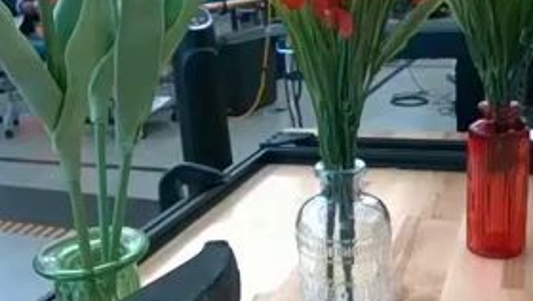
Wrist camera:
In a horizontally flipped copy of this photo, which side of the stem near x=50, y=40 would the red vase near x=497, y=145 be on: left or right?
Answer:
Left
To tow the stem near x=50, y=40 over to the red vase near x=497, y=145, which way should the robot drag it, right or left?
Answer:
Right
